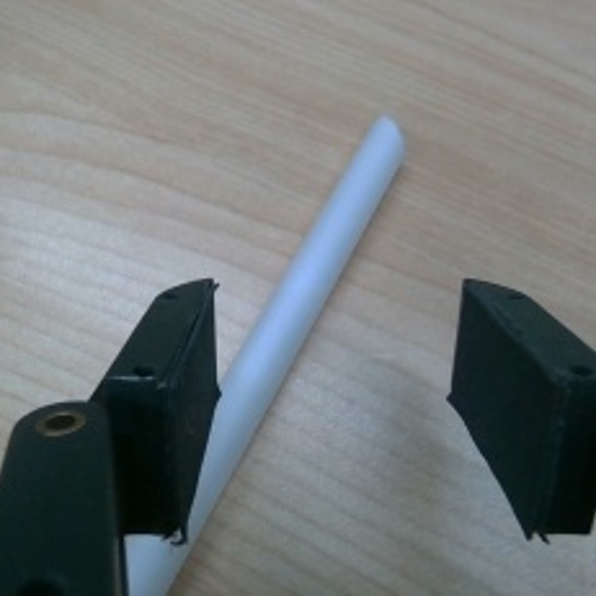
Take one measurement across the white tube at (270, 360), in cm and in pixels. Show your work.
Physical size ≈ 1.1 cm
Edge pixels: (244, 346), (287, 370)
Size in the image = √((287 - 244)² + (370 - 346)²) = 49 px
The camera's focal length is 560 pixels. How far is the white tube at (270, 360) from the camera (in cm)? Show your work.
Depth = focal length · physical size / size in the image = 560 · 1.1 / 49 = 12.6 cm
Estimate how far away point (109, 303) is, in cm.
14.2
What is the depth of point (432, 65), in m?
0.172
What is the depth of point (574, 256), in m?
0.143
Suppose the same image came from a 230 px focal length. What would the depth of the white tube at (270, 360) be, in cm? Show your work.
Depth = focal length · physical size / size in the image = 230 · 1.1 / 49 = 5.2 cm
